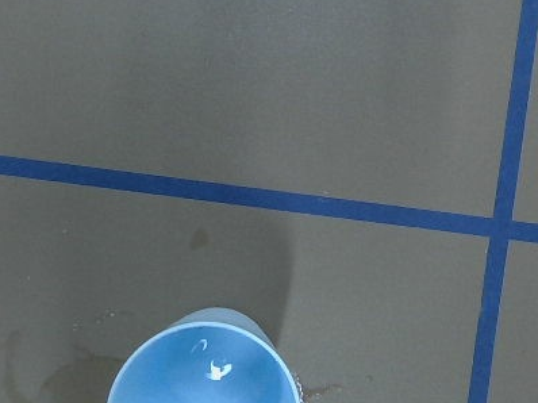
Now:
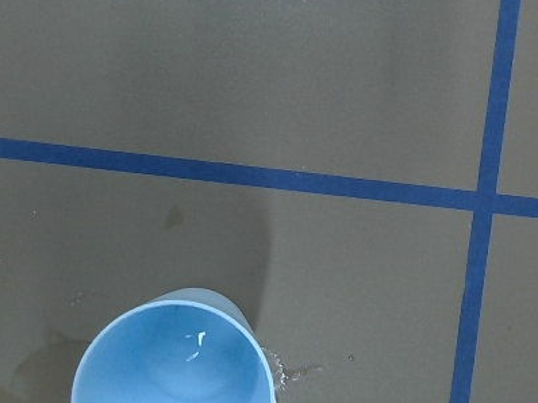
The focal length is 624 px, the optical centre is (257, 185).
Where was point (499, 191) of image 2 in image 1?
[515, 218]
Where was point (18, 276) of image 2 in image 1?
[47, 293]
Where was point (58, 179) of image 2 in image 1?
[88, 200]
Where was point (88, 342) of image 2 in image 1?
[114, 359]
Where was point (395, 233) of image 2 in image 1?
[413, 257]
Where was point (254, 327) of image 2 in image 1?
[277, 347]
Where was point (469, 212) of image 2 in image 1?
[486, 239]
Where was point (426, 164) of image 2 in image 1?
[444, 190]
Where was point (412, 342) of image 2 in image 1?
[429, 364]
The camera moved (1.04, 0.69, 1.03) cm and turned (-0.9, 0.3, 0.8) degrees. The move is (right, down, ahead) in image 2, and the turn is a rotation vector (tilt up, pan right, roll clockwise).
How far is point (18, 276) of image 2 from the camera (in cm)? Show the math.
In image 1: (47, 293)
Lens distortion: small
Without the rotation = (47, 293) rotated by (0.9, -0.3, -0.8) degrees = (45, 286)
Disparity in x = 45 - 18 = 27 px
Pixels from centre = 45 - 257 = -212 px
Depth = (focal length * move right - pixels from centre * move ahead) / disparity = (624 * 1.04 - (-212) * 1.03) / 27 = (648.96 - (-218.36)) / 27 = 867.32 / 27 = 32.1 cm
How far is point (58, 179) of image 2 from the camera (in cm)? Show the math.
In image 1: (88, 200)
Lens distortion: small
Without the rotation = (88, 200) rotated by (0.9, -0.3, -0.8) degrees = (85, 193)
Disparity in x = 85 - 58 = 27 px
Pixels from centre = 85 - 257 = -172 px
Depth = (focal length * move right - pixels from centre * move ahead) / disparity = (624 * 1.04 - (-172) * 1.03) / 27 = (648.96 - (-177.16)) / 27 = 826.12 / 27 = 30.6 cm
